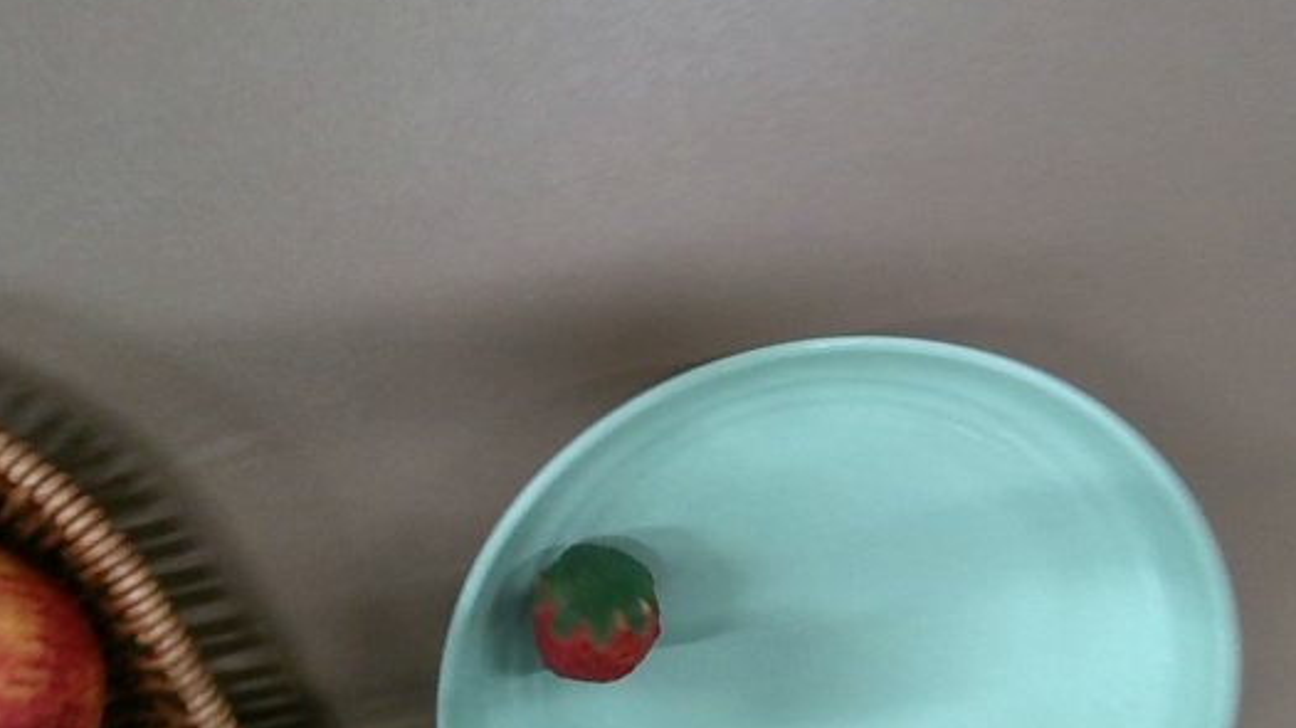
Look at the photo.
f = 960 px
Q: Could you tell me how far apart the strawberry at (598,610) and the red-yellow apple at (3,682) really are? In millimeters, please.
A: About 118 millimeters apart.
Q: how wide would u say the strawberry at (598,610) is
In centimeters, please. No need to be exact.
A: About 3 centimeters.
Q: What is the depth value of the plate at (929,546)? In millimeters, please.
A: The plate at (929,546) sits about 250 millimeters away.
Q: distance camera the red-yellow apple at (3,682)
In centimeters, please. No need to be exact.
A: I'd say 19 centimeters.
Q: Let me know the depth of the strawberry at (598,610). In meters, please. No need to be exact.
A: It's roughly 0.22 meters from the lens.
